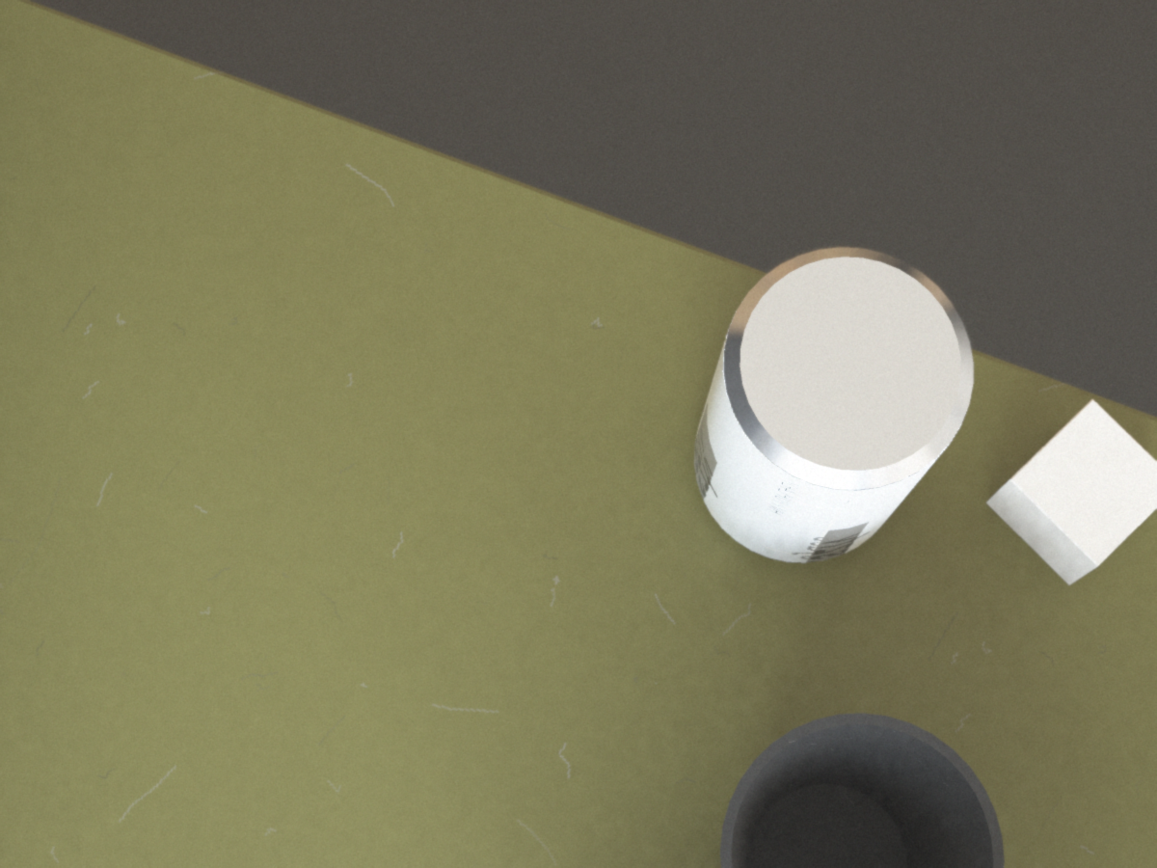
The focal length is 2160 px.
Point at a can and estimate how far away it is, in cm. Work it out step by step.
Position in the image: (829, 402)
Edge pixels: (731, 325), (918, 480)
Span in the image = sqrt((918 - 731)**2 + (480 - 325)**2) = 243 px
True span ~ 6.4 cm
Depth = focal length * true span / span in the image = 2160 * 6.4 / 243 = 56.9 cm
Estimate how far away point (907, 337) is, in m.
0.56
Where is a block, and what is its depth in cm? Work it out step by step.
Position in the image: (1080, 493)
Edge pixels: (1031, 545), (1135, 441)
Span in the image = sqrt((1135 - 1031)**2 + (545 - 441)**2) = 147 px
True span ~ 4.7 cm
Depth = focal length * true span / span in the image = 2160 * 4.7 / 147 = 69.1 cm
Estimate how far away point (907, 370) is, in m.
0.56
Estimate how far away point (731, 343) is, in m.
0.57
